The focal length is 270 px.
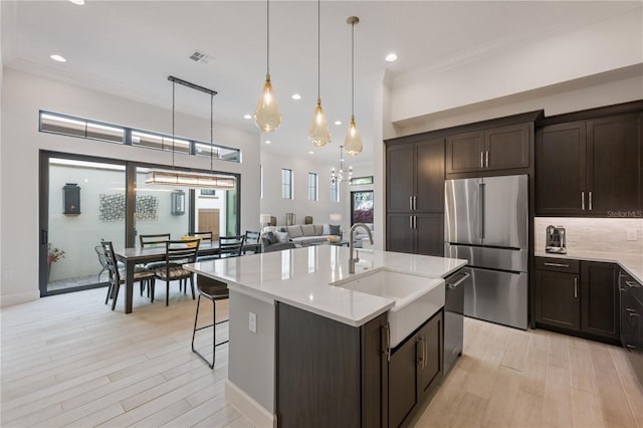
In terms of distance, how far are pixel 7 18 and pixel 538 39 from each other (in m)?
5.74

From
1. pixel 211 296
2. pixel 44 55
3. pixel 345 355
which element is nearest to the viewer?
pixel 345 355

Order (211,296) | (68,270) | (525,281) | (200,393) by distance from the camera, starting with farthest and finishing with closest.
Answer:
(68,270)
(525,281)
(211,296)
(200,393)

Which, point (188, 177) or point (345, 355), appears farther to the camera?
point (188, 177)

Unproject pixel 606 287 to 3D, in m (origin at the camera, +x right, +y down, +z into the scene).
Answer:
(2.86, 0.74, 2.75)

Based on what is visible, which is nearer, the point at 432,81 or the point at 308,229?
the point at 432,81

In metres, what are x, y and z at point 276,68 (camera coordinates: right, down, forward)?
(-0.65, -2.11, 3.97)

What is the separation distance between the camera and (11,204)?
12.6 feet

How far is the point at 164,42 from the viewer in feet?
11.1

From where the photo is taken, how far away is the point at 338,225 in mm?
10203

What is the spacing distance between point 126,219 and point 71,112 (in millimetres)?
1868

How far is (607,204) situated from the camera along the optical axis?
2.89m

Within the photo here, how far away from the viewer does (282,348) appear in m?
1.55

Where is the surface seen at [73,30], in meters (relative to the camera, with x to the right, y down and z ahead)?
(-2.86, -2.12, 3.16)

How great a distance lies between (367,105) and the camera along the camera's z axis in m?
5.24

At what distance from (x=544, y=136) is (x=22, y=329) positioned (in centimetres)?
639

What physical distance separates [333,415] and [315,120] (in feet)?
7.38

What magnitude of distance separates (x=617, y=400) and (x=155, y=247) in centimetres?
549

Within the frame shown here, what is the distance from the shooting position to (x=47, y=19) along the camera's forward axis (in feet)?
9.78

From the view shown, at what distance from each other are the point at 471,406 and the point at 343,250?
1679mm

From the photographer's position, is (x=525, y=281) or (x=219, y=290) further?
(x=525, y=281)

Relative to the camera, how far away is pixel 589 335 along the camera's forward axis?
2855 mm

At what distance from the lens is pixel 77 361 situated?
247 cm
